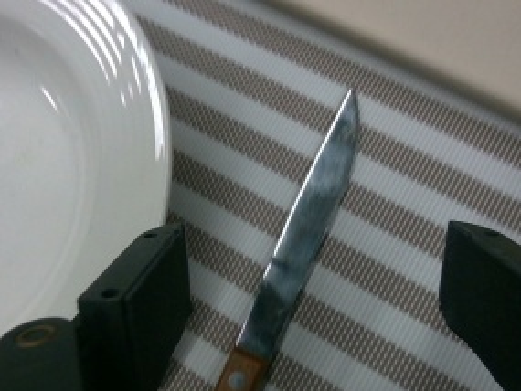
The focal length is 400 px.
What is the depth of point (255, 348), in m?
0.139
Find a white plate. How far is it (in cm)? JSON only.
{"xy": [35, 156], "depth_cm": 16.5}
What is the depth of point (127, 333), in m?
0.068
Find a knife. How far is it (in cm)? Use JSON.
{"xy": [313, 211], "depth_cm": 15.0}
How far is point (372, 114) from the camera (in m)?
0.158
